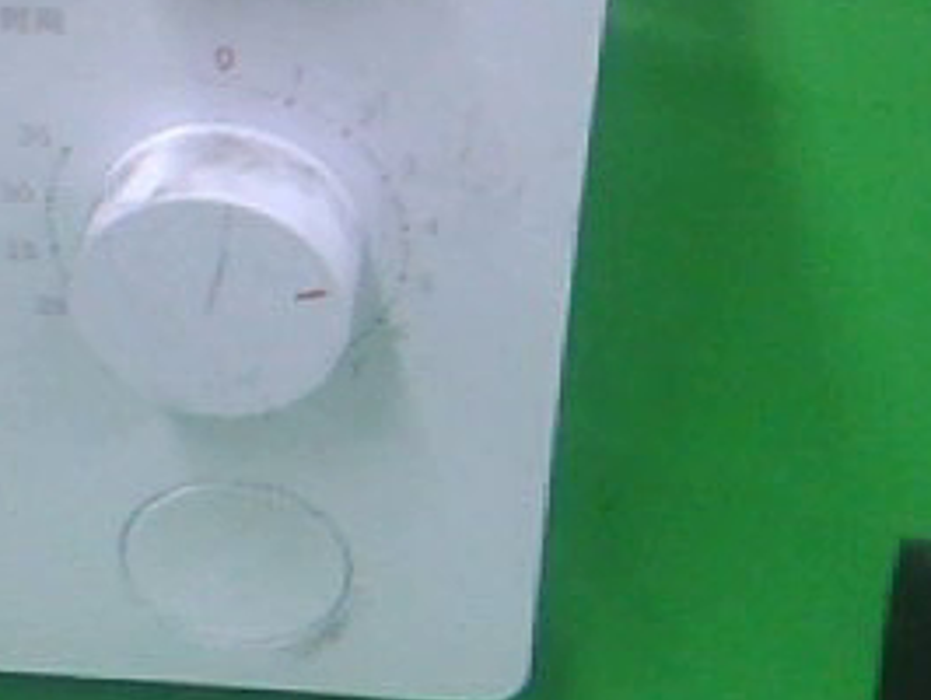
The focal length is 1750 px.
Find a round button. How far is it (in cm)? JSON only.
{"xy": [239, 561], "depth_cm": 26.3}
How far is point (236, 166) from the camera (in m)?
0.218
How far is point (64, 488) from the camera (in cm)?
25.8
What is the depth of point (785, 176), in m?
0.452
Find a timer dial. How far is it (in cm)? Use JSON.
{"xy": [208, 278], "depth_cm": 21.8}
